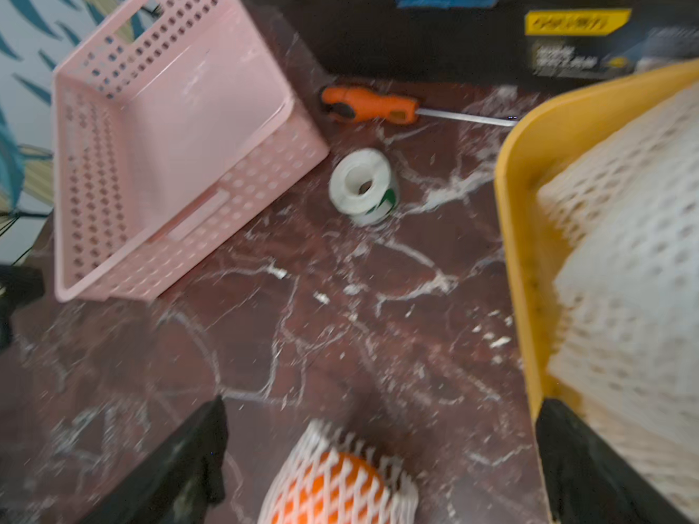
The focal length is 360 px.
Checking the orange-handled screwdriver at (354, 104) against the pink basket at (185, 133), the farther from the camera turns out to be the pink basket.
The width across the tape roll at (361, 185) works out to six centimetres.
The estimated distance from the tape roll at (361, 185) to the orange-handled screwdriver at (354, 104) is seven centimetres.
